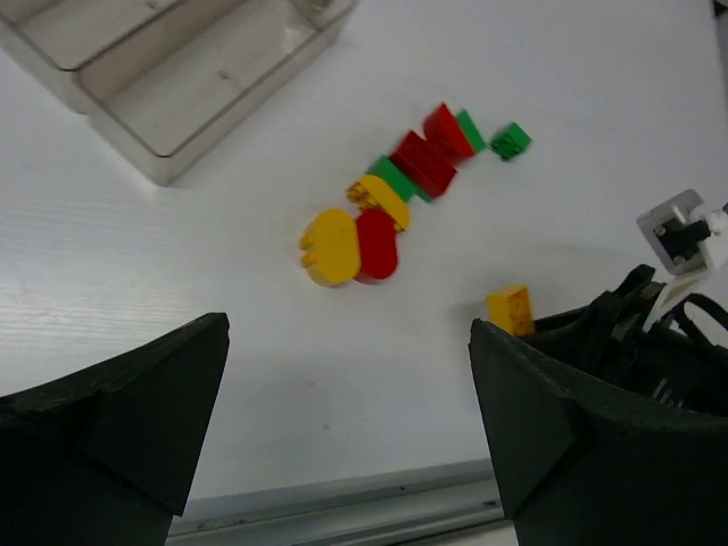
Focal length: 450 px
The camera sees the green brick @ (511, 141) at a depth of 0.479 m.
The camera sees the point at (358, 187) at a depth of 0.395 m.
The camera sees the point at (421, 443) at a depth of 0.417 m.
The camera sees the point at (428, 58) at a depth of 0.483 m.
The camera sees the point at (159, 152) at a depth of 0.356 m.
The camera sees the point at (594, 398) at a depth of 0.080 m.
